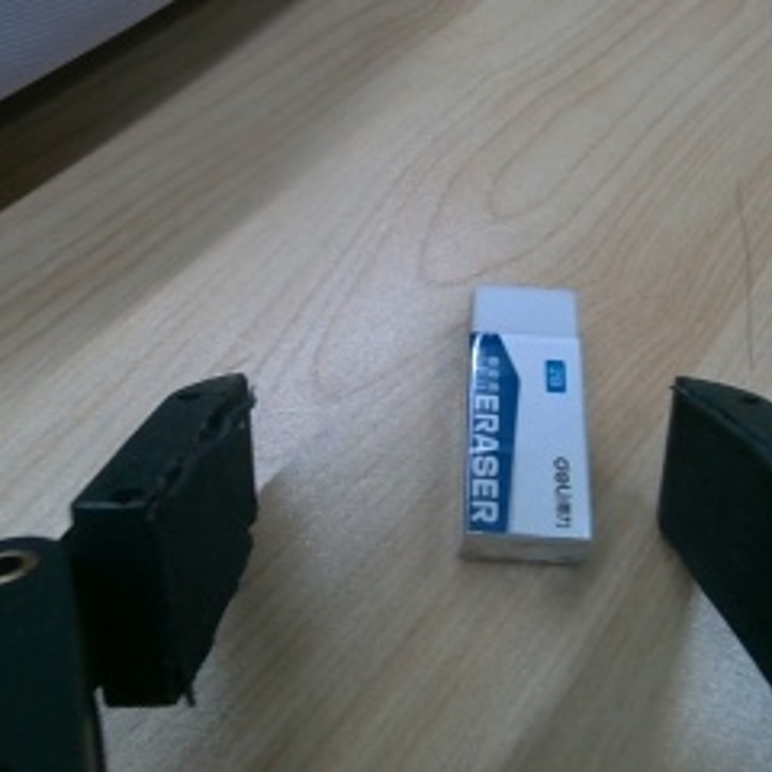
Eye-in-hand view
how wide the eraser is?
Roughly 1.7 cm.
Camera-to-eraser range?
Roughly 9.7 cm.
How far back from the lens is the blue label near (x=493, y=387)?
Roughly 10.5 cm.
